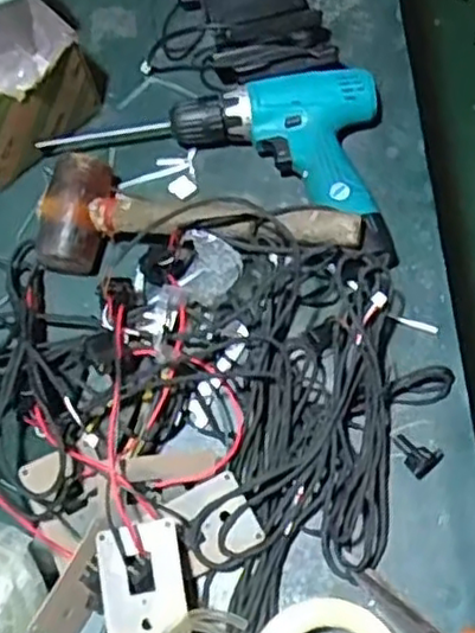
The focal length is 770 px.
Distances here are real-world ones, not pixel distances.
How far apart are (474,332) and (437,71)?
525 millimetres

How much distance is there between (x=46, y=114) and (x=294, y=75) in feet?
0.714

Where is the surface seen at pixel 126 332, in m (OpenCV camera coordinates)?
(-0.086, 0.013, 0.606)

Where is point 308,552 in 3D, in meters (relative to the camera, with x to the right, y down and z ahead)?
(0.055, 0.184, 0.595)

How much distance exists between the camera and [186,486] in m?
0.594

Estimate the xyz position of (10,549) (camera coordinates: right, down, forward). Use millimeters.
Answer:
(-154, 159, 538)

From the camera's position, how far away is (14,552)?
0.538 metres

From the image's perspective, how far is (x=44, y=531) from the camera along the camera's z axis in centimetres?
57.5

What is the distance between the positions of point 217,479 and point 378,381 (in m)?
0.144

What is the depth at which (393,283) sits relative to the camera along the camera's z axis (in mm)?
654

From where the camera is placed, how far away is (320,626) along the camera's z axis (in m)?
0.549

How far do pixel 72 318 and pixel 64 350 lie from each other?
4.5 cm

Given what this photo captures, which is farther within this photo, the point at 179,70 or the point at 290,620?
the point at 179,70

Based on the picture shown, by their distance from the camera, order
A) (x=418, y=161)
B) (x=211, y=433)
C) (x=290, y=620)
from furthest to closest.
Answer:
(x=418, y=161) > (x=211, y=433) > (x=290, y=620)

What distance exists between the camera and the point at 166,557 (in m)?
0.558

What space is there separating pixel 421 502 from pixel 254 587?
5.74 inches

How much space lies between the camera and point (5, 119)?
2.144ft

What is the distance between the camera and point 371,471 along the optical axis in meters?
0.591

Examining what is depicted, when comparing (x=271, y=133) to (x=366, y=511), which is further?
(x=271, y=133)

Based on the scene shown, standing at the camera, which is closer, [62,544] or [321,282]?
[62,544]

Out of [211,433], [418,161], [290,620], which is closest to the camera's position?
[290,620]

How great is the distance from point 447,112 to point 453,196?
0.589 ft

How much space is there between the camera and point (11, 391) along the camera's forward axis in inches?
23.95
